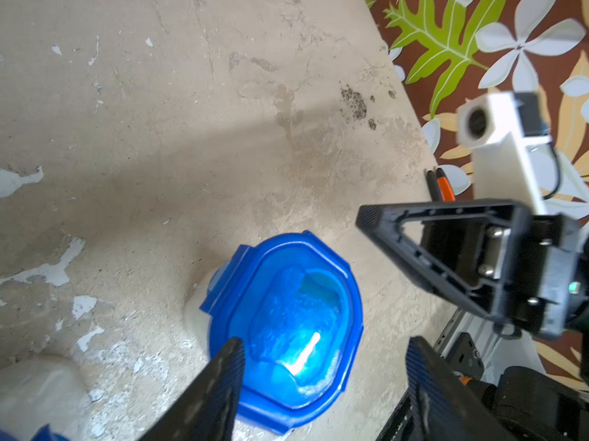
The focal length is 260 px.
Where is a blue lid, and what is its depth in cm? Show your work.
Location: (283, 299)
Endpoints: (252, 247), (325, 410)
Apparent size = √((325 - 252)² + (410 - 247)²) = 179 px
Real size ≈ 8.5 cm
Depth = focal length × real size / apparent size = 260 × 8.5 / 179 = 12.3 cm
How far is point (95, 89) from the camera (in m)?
0.231
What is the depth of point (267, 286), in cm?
13.1
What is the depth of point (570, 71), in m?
0.400
